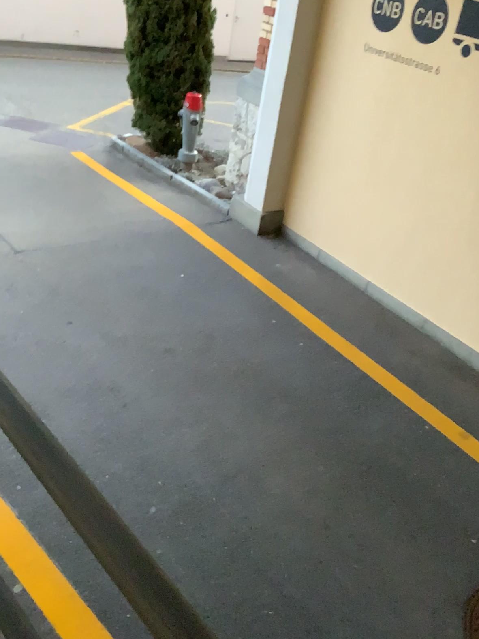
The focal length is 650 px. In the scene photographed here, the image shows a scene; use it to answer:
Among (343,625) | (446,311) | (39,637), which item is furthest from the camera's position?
(446,311)

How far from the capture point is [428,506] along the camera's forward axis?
3336 millimetres

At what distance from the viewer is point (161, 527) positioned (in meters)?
2.95

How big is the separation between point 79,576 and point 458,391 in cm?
269

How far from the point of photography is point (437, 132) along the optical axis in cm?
448

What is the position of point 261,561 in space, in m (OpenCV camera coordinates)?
(0.10, 1.06, 2.89)

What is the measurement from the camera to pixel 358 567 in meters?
2.95

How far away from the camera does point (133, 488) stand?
313 cm

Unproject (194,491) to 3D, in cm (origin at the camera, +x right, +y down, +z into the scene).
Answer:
(-22, 83, 317)

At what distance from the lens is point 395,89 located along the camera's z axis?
15.6 feet

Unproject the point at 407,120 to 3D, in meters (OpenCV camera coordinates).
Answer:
(1.23, -1.45, 4.70)

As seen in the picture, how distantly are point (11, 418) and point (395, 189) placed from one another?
4479 mm

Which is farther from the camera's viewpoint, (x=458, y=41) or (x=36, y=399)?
(x=458, y=41)

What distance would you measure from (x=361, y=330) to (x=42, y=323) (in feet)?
7.28

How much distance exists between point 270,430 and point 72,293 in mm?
1813

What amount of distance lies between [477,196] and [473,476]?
185cm

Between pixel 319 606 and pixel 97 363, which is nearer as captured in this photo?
pixel 319 606

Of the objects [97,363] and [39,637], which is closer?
[39,637]

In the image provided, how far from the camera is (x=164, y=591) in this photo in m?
0.61

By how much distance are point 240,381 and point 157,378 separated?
0.50 m

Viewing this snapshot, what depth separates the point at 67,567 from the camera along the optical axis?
2.61m

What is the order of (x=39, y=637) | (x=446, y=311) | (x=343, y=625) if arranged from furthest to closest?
(x=446, y=311)
(x=343, y=625)
(x=39, y=637)

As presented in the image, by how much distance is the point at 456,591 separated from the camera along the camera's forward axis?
2.92 metres
